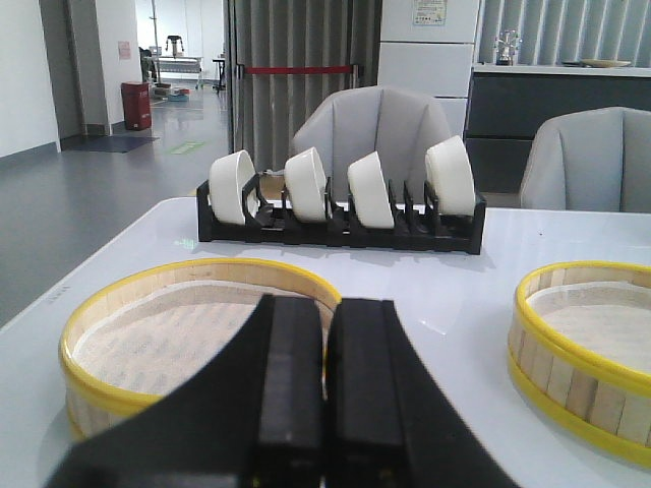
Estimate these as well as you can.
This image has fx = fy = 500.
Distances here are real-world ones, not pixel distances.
The straight-line distance between the spot at pixel [489, 369] and the spot at pixel [135, 249] is 48.7cm.
When the spot at pixel [431, 417] and the spot at pixel [611, 118] are compared by distance to the camera, the closer is the spot at pixel [431, 417].
The distance from the spot at pixel [311, 133] to the spot at pixel [611, 118] is 78.5cm.
Of the spot at pixel [377, 364] and the spot at pixel [590, 464], the one sitting further away is the spot at pixel [590, 464].
The distance between the lens and the spot at pixel [311, 133] is 150.7cm.
